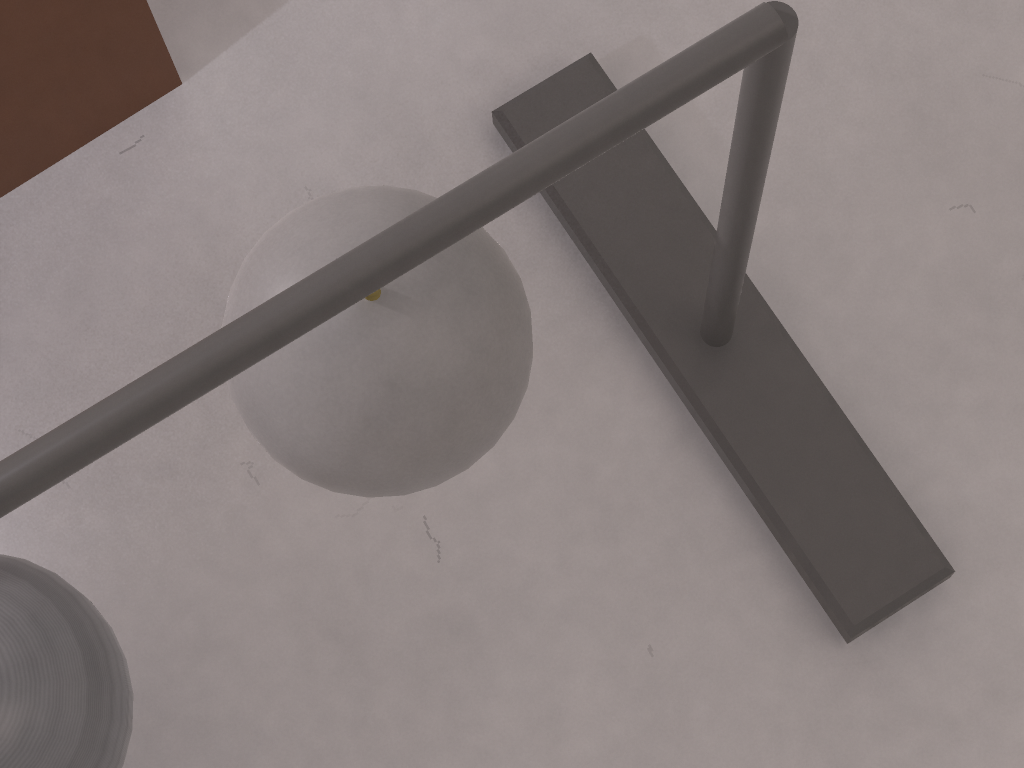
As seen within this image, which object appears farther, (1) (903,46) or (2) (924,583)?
(1) (903,46)

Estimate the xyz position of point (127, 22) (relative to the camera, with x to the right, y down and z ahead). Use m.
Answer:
(-0.093, -0.087, 0.542)

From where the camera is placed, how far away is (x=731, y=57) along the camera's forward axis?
37.5 cm

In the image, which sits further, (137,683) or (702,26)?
(702,26)

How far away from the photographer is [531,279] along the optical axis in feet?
1.865

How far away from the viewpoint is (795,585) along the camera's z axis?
1.788 feet

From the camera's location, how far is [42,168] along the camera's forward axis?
57.9cm

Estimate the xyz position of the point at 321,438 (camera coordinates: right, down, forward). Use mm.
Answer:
(-33, 9, 388)

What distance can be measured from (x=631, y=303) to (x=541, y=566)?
68mm

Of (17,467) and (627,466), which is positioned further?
(627,466)

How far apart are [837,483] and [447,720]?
4.31 inches

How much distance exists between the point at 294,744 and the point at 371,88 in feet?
0.559

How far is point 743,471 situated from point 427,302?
6.96 inches

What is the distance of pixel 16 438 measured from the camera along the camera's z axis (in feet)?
1.841

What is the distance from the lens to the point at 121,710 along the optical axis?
459 millimetres

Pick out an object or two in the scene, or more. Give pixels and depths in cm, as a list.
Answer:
- ball (385, 357): 38.1 cm

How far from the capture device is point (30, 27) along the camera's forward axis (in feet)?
1.695

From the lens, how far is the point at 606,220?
559 millimetres
